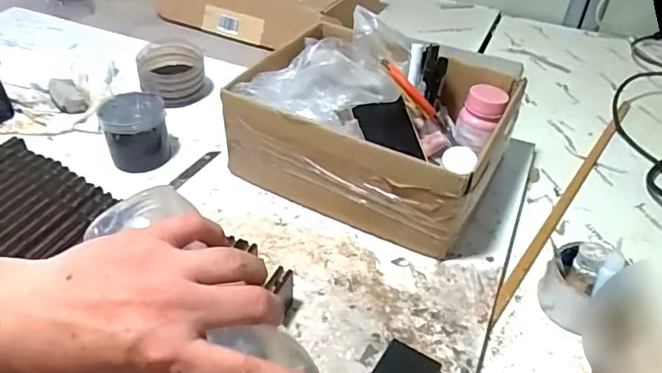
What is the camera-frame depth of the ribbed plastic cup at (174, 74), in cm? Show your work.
Edges: (139, 82), (212, 82)
Physical size parallel to the image plane ≈ 12.0 cm
Size in pixels = 212 − 139 = 73 px
Focal length ≈ 510 px
Depth = focal length × physical size ÷ size in pixels = 510 × 12.0 ÷ 73 = 83.8 cm
